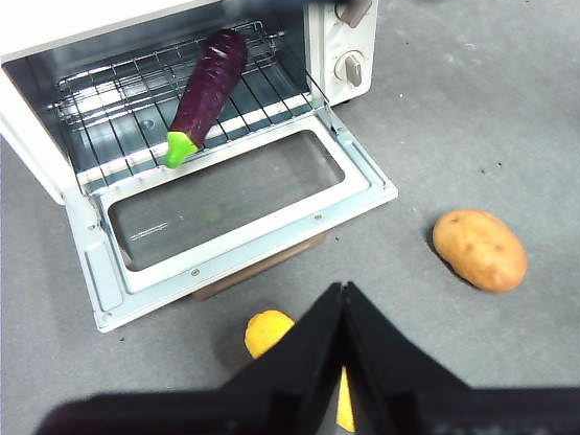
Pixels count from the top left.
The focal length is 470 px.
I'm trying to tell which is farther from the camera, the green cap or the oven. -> Farther: the oven
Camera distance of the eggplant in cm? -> I'd estimate 48 cm.
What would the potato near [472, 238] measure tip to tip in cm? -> Around 9 cm long.
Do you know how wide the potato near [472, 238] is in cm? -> Probably around 6 cm.
